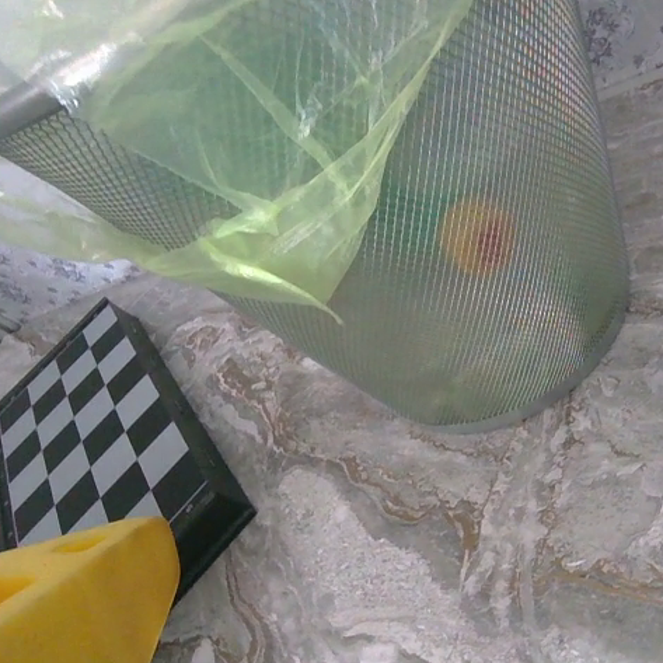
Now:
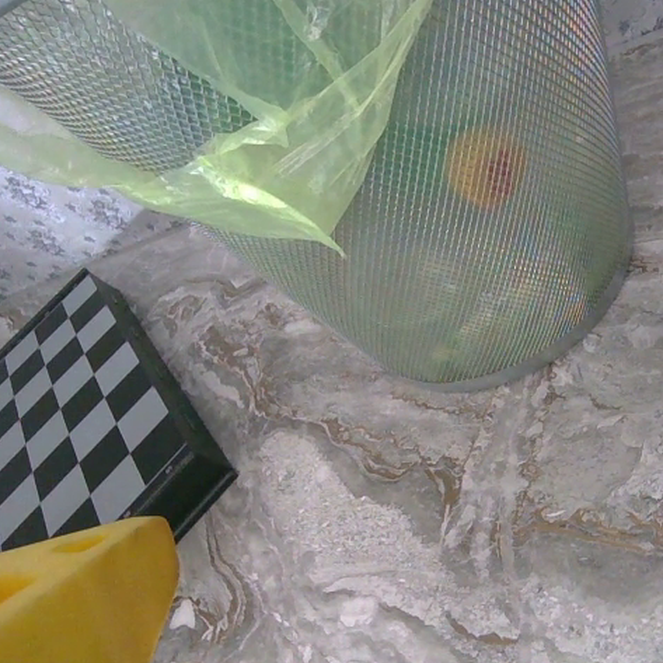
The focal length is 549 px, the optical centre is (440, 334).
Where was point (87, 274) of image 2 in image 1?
[107, 303]
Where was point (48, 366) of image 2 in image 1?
[69, 397]
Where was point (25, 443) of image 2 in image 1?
[48, 475]
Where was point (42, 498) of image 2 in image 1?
[65, 531]
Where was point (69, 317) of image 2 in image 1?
[90, 347]
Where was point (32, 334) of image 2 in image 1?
[54, 363]
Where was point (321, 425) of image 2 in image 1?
[339, 463]
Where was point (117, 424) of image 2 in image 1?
[137, 459]
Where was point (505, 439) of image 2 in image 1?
[523, 484]
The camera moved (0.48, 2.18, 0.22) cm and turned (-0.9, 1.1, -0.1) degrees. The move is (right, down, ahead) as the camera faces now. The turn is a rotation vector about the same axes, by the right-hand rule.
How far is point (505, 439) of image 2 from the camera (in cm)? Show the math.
In image 1: (523, 484)
Lens distortion: small
Without the rotation = (523, 484) rotated by (0.9, -1.1, 0.1) degrees = (512, 475)
Disparity in y = 475 − 439 = 36 px
Pixels from centre = 475 − 334 = 141 px
Depth = (focal length × move down − pixels from centre × move ahead) ÷ disparity = (549 × 2.18 − 141 × 0.22) ÷ 36 = (1196.82 − 31.02) ÷ 36 = 1165.8 ÷ 36 = 32.4 cm
